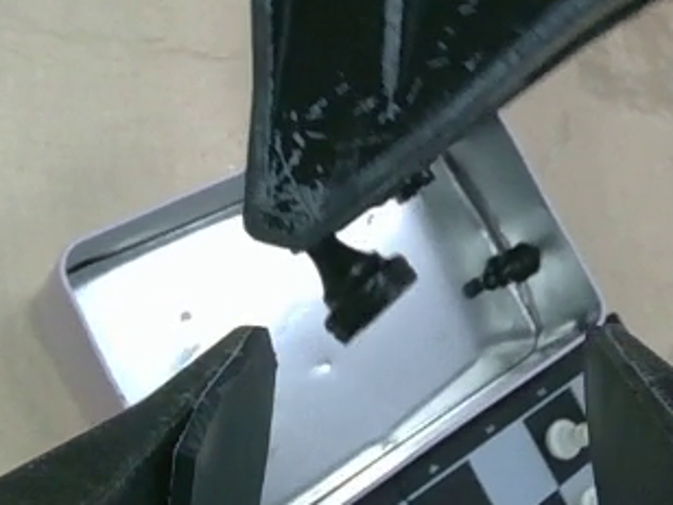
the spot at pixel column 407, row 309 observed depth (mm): 395
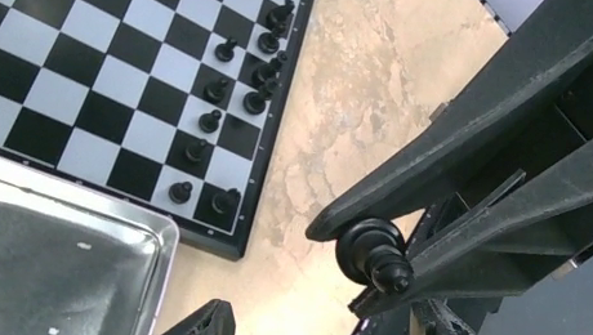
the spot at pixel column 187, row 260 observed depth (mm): 419
